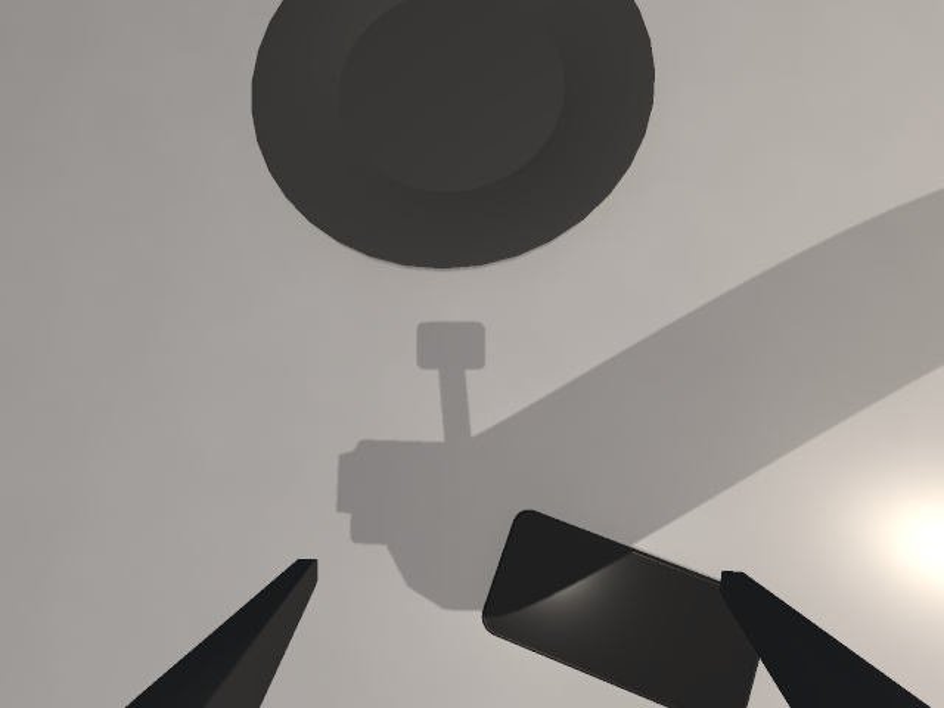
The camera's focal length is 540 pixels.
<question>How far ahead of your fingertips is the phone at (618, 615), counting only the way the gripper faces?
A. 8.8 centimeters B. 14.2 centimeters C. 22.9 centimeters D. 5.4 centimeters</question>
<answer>B. 14.2 centimeters</answer>
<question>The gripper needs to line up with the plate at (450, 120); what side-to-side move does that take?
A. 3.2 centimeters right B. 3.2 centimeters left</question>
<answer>B. 3.2 centimeters left</answer>
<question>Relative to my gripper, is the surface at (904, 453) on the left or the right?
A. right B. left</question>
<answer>A. right</answer>
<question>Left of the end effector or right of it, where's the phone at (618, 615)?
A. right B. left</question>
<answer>A. right</answer>
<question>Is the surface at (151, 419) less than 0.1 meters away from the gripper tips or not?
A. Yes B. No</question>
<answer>B. No</answer>
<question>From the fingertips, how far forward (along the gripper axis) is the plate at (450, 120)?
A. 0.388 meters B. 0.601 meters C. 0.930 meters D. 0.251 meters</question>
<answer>D. 0.251 meters</answer>
